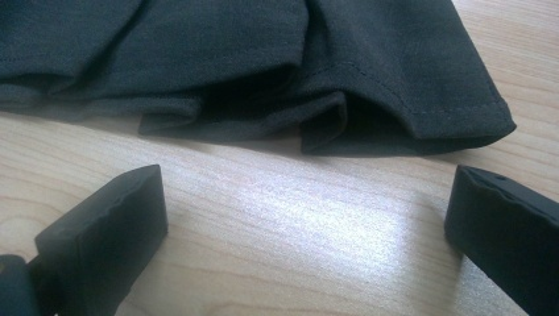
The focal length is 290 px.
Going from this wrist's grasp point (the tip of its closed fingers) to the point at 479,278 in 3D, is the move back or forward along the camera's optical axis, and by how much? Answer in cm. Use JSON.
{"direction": "back", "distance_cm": 2.5}

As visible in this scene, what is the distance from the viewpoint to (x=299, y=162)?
11.0cm

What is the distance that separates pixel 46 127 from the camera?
11.7cm

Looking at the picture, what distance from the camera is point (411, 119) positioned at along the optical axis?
0.307 feet

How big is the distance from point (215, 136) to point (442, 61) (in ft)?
0.304

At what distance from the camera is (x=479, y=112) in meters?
0.105

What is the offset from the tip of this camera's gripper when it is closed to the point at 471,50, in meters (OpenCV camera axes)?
(0.069, -0.050, 0.003)

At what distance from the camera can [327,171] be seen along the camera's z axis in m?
0.109

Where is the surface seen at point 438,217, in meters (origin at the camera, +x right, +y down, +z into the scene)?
(0.057, 0.022, 0.102)

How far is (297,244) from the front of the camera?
9.7cm

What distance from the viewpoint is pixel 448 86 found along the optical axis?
0.362ft

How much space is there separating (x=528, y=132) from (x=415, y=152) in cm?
5.3

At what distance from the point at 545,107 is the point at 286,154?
0.112m

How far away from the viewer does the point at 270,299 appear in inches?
3.53

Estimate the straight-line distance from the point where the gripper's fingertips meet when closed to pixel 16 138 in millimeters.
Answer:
115

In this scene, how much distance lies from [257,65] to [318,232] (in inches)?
2.31

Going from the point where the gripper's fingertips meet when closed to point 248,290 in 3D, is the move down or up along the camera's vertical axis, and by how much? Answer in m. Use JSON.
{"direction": "down", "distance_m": 0.036}

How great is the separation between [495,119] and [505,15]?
0.257ft

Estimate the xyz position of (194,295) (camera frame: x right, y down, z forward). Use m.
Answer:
(-0.027, 0.044, 0.090)

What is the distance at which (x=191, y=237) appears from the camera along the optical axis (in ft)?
0.321

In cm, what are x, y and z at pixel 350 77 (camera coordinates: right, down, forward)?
(2.2, -2.4, 8.7)

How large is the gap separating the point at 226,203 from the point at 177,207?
0.018m
